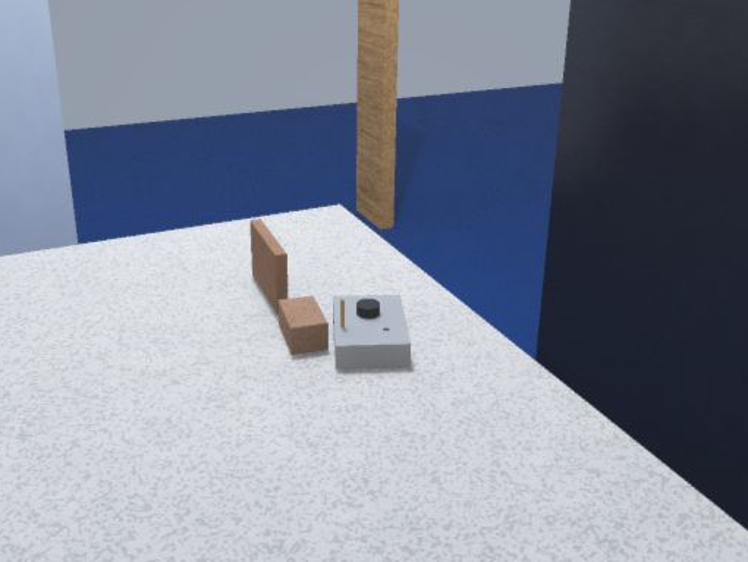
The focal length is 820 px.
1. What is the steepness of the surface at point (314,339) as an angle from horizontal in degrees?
90
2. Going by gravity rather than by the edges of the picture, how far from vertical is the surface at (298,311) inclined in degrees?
90
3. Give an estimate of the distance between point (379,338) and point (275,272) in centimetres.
17
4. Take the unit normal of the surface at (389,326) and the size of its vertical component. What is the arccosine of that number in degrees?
1
